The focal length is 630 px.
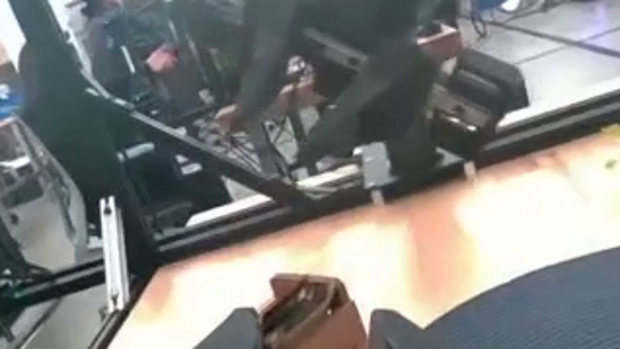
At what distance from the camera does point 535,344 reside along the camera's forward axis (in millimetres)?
401

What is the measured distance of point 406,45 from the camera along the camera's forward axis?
31.6cm

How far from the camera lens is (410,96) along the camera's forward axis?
33.0 cm

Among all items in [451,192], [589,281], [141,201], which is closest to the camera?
[589,281]

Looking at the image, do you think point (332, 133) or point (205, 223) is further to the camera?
point (205, 223)

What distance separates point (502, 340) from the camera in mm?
417

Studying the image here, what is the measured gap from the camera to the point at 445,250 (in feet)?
1.89

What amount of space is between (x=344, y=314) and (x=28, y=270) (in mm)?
631

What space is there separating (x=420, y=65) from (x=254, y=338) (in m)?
0.24

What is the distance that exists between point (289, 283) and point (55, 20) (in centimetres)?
46.4

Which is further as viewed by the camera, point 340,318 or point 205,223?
point 205,223

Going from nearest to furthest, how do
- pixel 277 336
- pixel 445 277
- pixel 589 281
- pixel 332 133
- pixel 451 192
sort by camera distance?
1. pixel 332 133
2. pixel 277 336
3. pixel 589 281
4. pixel 445 277
5. pixel 451 192

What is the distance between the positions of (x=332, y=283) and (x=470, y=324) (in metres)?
0.10

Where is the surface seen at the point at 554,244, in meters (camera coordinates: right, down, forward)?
(0.194, 0.057, 0.519)

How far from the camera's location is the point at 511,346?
0.41 metres

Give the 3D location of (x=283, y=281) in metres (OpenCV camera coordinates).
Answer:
(-0.020, 0.080, 0.466)

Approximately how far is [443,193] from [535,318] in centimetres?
28.7

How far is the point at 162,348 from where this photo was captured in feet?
1.90

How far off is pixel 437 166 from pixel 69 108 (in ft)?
1.43

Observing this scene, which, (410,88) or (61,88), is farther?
(61,88)

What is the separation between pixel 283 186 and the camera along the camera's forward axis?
771 millimetres

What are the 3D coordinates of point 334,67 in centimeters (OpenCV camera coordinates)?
(1.2, -5.6, 34.9)

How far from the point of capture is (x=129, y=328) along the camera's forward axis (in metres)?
0.65
